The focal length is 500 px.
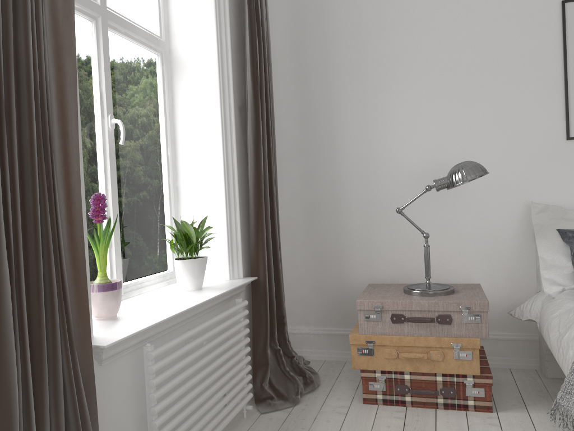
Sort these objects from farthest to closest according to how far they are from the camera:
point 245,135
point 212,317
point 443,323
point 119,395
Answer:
point 245,135 > point 443,323 > point 212,317 > point 119,395

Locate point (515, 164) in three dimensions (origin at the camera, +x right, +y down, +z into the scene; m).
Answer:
(1.38, -0.31, 3.01)

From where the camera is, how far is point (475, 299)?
246cm

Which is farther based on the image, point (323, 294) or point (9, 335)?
point (323, 294)

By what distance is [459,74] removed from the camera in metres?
3.08

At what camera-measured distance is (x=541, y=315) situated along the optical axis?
2.51 meters

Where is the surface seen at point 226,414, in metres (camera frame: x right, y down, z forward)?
(-0.27, 0.89, 2.23)

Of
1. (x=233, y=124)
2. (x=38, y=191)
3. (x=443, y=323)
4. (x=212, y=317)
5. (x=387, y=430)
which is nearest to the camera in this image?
(x=38, y=191)

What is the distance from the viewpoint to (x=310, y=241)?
340 centimetres

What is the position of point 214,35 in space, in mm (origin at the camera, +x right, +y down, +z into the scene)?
(-384, -958, 2652)

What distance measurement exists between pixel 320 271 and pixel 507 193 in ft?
4.18

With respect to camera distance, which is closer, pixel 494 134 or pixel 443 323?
pixel 443 323

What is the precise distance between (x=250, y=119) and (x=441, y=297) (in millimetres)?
1396

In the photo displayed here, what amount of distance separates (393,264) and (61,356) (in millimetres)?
2315

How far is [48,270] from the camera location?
130 cm

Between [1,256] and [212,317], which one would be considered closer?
[1,256]

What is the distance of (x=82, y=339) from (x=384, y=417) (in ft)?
5.33

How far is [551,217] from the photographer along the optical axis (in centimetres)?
278

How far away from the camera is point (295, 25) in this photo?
3.38 metres

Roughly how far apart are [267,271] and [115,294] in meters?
1.13

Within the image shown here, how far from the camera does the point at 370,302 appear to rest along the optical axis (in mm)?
2579

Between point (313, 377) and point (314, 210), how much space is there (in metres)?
1.10

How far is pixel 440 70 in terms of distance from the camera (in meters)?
3.12
